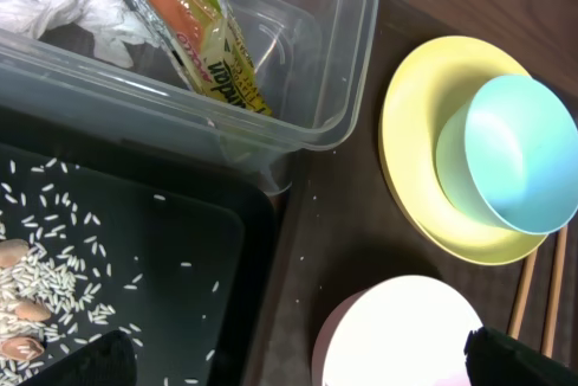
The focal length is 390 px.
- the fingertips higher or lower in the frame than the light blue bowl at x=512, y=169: lower
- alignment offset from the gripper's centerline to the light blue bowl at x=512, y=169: right by 18.1 centimetres and down by 3.6 centimetres
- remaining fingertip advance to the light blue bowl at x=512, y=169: 23.6 centimetres
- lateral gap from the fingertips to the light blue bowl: right by 18.1 centimetres
